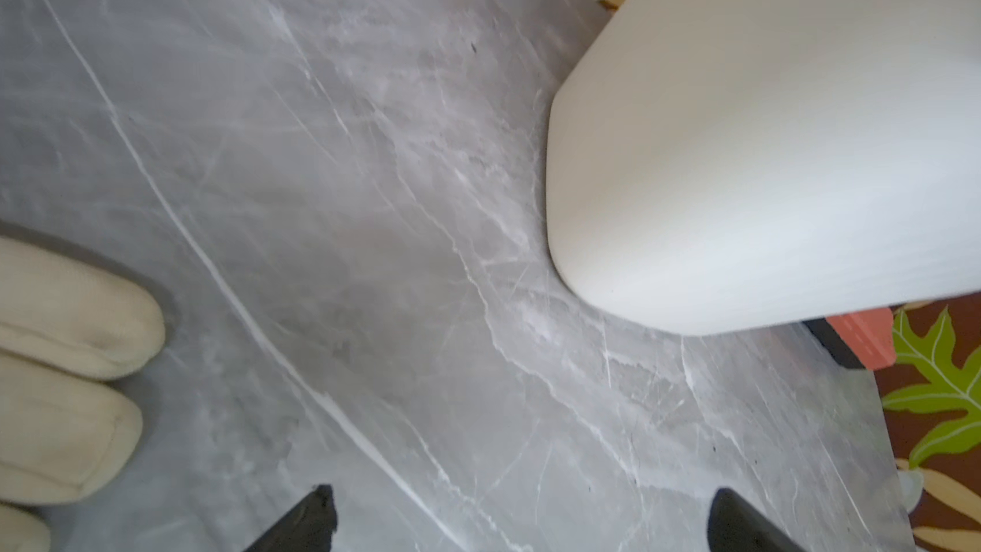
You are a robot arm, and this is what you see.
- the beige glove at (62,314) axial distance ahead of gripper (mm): 54
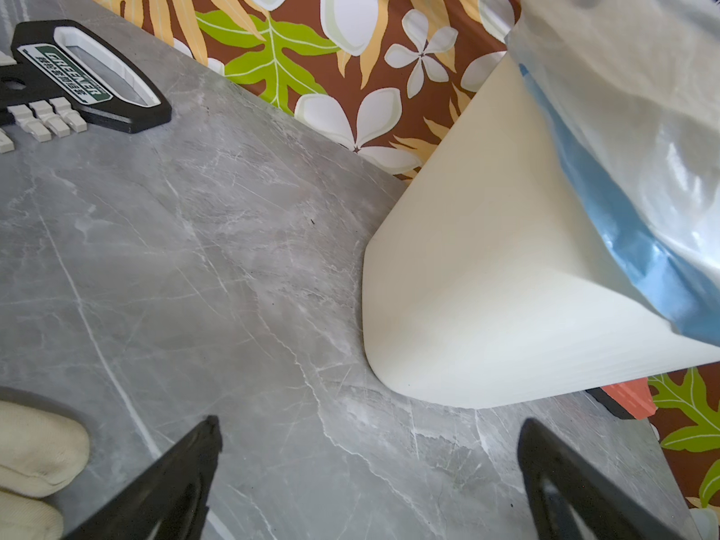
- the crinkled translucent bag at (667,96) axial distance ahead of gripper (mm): 54
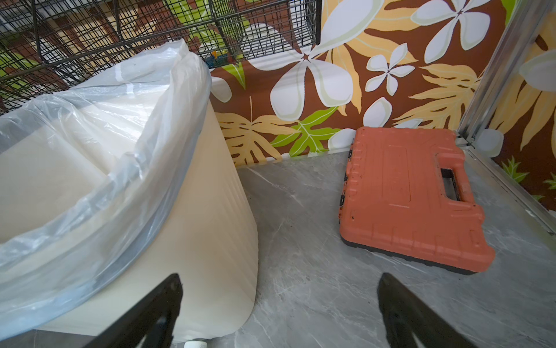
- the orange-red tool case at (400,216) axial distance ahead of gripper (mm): 181
